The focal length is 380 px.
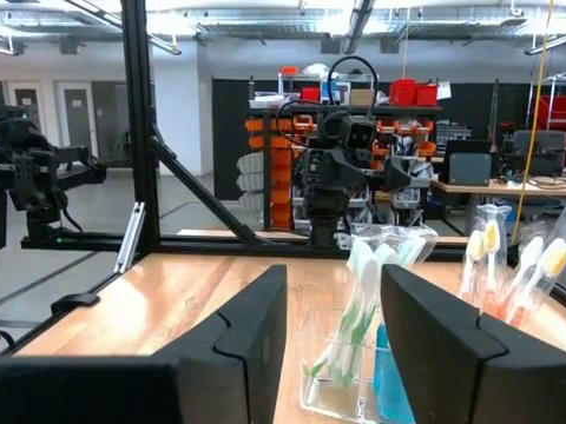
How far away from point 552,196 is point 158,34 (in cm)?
503.2

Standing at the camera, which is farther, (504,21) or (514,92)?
(504,21)

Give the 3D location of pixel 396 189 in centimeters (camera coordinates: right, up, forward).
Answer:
(17.7, 3.6, 58.7)

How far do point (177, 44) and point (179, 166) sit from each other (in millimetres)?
5205

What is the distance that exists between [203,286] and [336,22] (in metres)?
4.776

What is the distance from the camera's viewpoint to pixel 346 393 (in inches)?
14.76

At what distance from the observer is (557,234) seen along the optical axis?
1.040ft

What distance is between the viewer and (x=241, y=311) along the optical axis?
75mm

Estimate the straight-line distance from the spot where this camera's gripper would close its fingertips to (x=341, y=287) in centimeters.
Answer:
53.3

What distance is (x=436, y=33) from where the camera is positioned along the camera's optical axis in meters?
4.743

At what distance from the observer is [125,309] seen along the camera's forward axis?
55.4 cm

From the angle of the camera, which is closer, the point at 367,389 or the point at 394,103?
the point at 367,389

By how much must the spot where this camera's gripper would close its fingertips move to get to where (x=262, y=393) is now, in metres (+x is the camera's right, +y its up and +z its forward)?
(-0.019, -0.016, -0.036)

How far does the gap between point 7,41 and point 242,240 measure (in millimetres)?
5892

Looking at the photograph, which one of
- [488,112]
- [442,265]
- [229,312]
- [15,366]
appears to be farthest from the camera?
[488,112]

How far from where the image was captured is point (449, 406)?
6.7 cm

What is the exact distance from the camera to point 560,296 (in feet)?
1.872

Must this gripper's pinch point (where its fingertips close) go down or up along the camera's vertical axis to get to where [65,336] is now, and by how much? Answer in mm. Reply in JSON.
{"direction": "down", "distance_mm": 136}

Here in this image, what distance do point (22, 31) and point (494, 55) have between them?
6.018 metres

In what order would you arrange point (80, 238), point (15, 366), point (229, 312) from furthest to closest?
point (80, 238), point (229, 312), point (15, 366)

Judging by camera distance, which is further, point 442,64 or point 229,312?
point 442,64

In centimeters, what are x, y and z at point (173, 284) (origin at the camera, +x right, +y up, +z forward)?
(-18.0, -12.0, 63.7)

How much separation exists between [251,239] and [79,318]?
34.1 cm

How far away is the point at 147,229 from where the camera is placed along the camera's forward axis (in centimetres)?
78.3

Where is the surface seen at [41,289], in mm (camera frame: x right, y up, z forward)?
(-1656, -532, 2670)

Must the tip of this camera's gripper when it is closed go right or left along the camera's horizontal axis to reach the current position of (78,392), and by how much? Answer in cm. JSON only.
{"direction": "left", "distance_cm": 3.4}

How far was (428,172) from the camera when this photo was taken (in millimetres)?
2341
